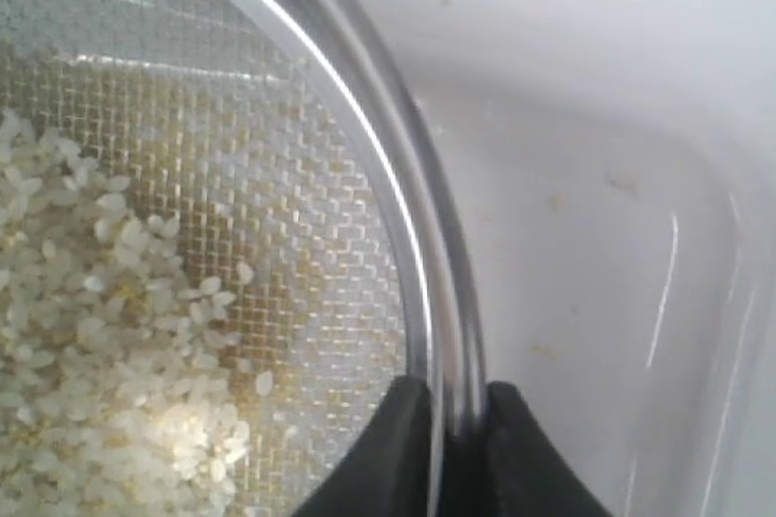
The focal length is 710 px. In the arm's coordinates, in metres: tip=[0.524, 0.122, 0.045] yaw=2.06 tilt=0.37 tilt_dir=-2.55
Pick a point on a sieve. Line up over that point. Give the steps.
Sieve: pixel (238, 87)
Where the gripper would land: (454, 466)
Gap right in the picture ≈ -0.038 m
Gap up in the picture ≈ 0.063 m
Picture right, in the arm's axes = (cos(yaw), sin(yaw)) = (cos(2.06), sin(2.06)) = (-0.470, 0.883)
Picture up, in the arm's axes = (-sin(yaw), cos(yaw)) = (-0.883, -0.470)
Move = gap right * picture right + gap up * picture up = -0.038 * (-0.470, 0.883) + 0.063 * (-0.883, -0.470) = (-0.038, -0.063) m
Goal = tip + move = (0.524, 0.122) + (-0.038, -0.063) = (0.486, 0.059) m
Distance to move = sqrt((-0.038)^2 + (-0.063)^2) = 0.074 m
Lined up before moving (within 0.02 m)? 0.074 >= 0.02, so no
